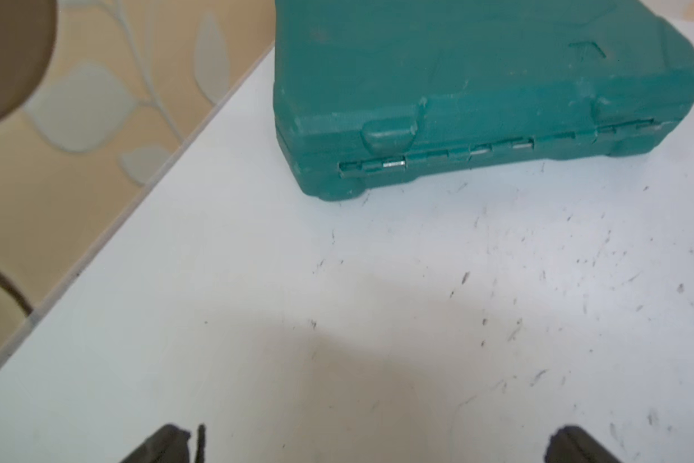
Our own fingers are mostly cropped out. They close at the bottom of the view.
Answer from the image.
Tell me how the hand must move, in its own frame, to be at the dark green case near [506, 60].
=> right: 0.075m, up: 0.073m, forward: 0.167m
